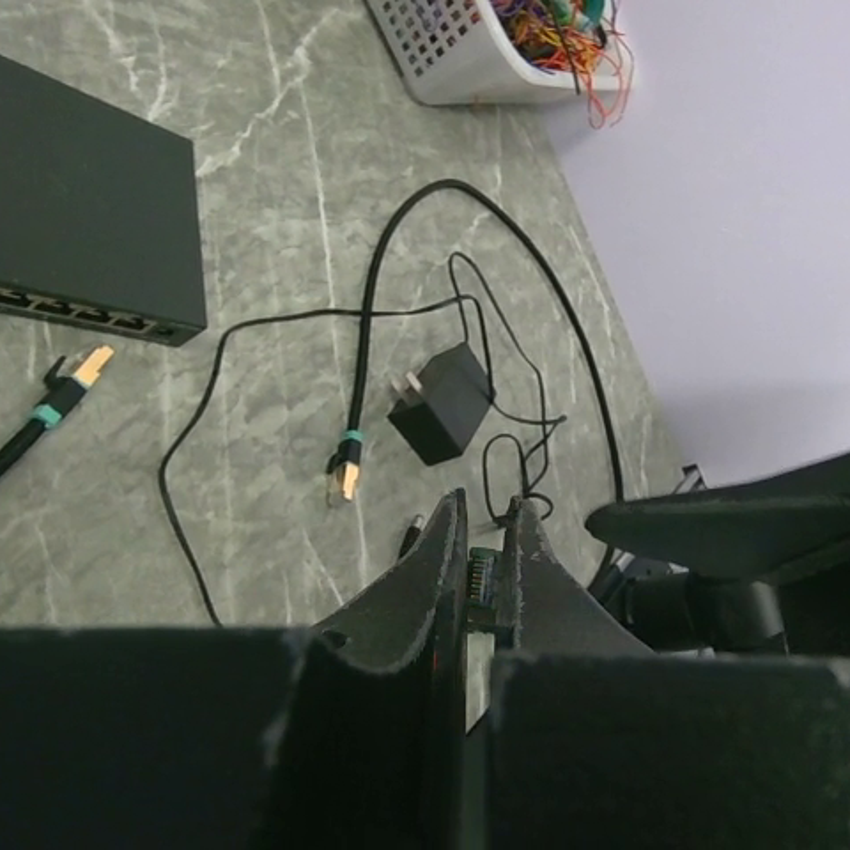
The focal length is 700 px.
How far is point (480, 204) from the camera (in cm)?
59.9
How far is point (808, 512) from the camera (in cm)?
16.7
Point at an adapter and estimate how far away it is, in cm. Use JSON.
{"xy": [438, 415], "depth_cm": 41.6}
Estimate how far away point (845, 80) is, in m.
0.662
